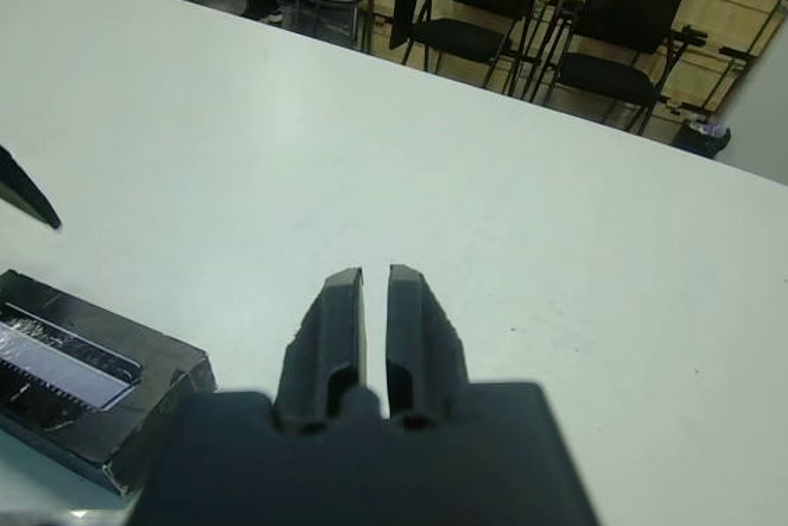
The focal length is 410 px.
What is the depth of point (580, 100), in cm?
202.2
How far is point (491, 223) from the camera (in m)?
0.314
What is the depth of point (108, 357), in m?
0.168
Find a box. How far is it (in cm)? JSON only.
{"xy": [74, 378], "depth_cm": 16.0}
